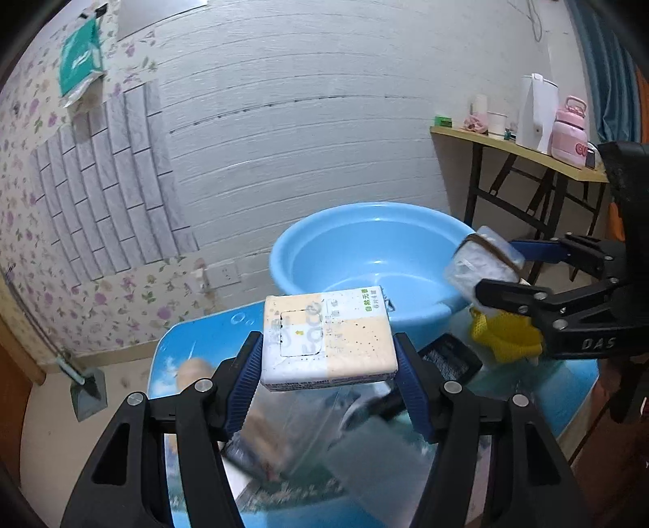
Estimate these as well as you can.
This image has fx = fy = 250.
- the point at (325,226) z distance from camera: 0.36 m
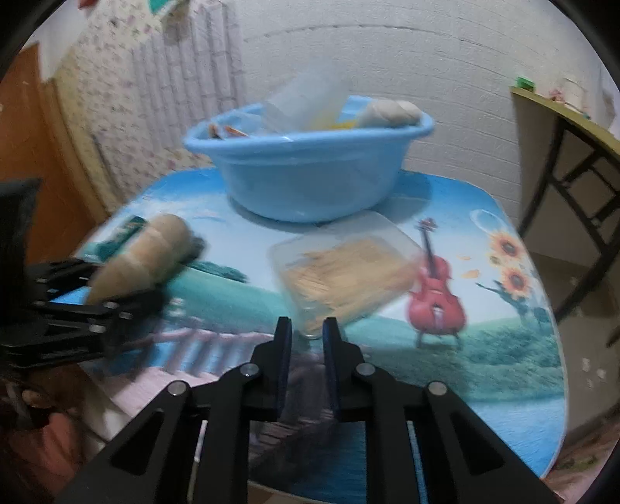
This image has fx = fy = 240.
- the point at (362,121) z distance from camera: 0.14 m
